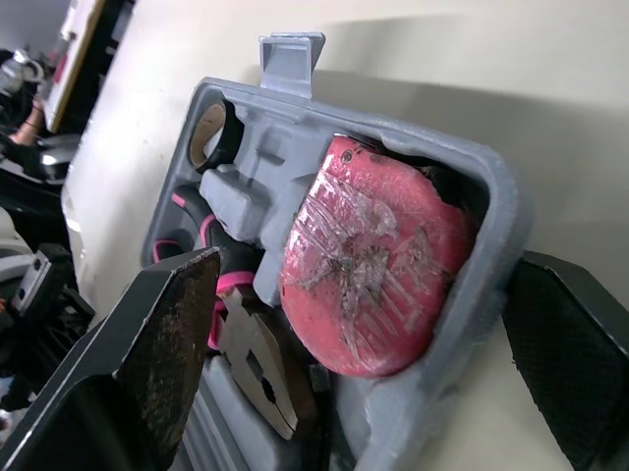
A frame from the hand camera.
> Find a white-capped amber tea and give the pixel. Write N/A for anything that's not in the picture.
N/A
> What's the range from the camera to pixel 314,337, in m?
0.103 metres.
